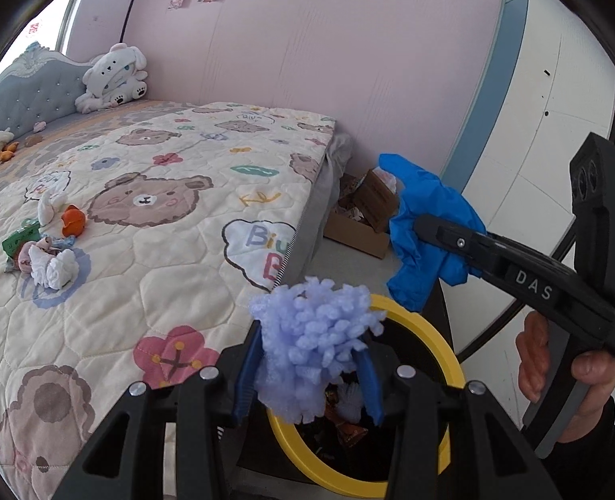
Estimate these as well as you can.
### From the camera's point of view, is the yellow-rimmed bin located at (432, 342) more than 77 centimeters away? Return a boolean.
false

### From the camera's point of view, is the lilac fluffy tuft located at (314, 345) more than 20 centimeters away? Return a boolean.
false

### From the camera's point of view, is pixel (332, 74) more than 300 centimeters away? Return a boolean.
false

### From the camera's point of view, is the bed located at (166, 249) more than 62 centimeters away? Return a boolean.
false

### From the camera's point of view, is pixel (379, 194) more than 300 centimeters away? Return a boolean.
false

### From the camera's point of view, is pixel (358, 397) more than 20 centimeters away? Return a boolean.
true

